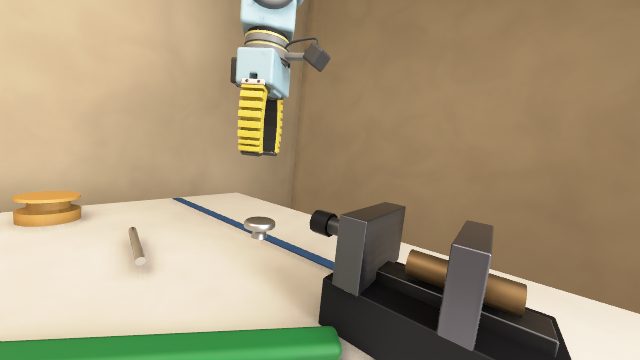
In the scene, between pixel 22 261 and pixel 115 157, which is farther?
pixel 115 157

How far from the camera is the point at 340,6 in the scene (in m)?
2.157

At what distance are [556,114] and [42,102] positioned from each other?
2634mm

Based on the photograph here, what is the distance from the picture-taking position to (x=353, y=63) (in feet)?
6.883

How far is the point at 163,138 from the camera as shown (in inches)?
60.41

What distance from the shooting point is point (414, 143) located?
5.956ft

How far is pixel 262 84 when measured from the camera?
0.312 meters

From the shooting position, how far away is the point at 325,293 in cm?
25.8

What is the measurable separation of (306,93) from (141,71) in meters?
1.388

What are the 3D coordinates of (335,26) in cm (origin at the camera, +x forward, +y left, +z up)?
(219.4, -14.2, 140.3)

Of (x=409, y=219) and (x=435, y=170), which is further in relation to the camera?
(x=409, y=219)

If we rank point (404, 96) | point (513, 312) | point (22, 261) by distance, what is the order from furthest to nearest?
point (404, 96) > point (22, 261) > point (513, 312)

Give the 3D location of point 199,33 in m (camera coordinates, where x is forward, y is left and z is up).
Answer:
(1.612, 0.809, 0.984)

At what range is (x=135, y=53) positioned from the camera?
1359 mm

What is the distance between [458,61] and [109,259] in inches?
79.07

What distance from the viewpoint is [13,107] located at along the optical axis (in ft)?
3.453

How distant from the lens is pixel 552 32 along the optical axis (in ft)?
4.437

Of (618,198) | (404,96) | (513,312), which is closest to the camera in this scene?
(513,312)

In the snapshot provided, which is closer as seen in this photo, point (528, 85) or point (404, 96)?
point (528, 85)

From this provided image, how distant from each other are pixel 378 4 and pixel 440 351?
7.805 ft

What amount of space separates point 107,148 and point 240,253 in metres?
1.406

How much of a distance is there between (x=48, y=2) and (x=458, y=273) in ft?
6.013

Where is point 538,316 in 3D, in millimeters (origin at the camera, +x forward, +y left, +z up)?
(207, -188, -118)
